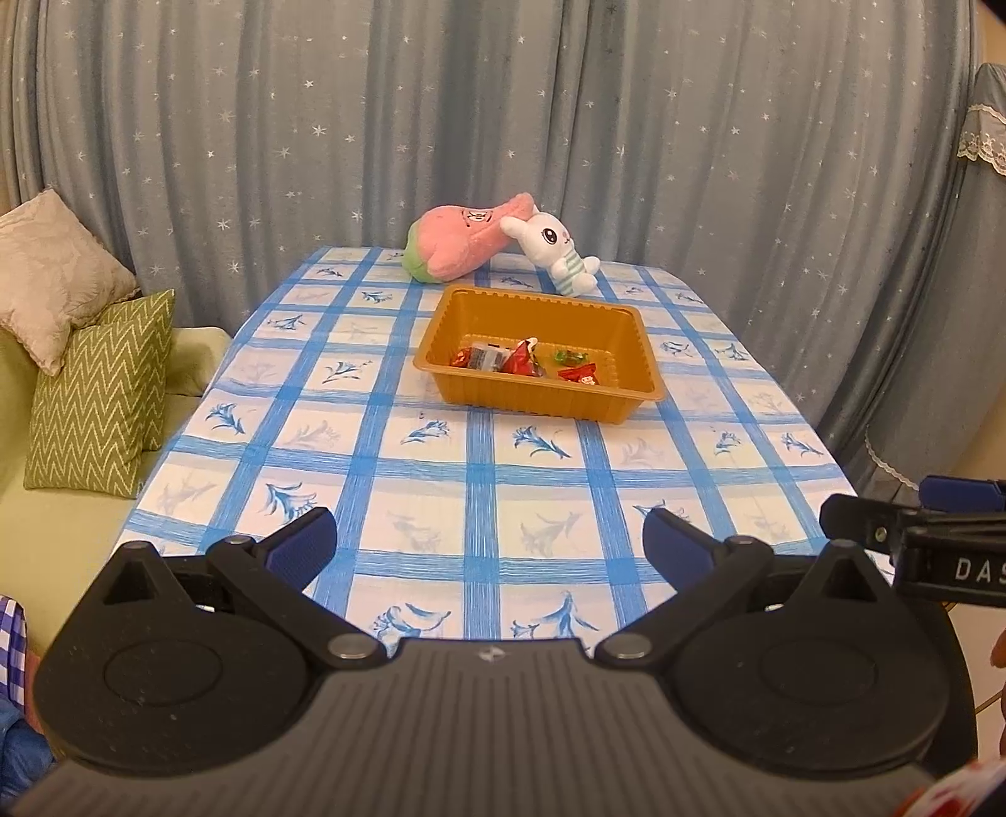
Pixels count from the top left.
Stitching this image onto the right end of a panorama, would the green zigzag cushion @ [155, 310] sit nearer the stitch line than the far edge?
yes

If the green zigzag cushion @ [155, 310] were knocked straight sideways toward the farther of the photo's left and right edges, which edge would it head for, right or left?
right

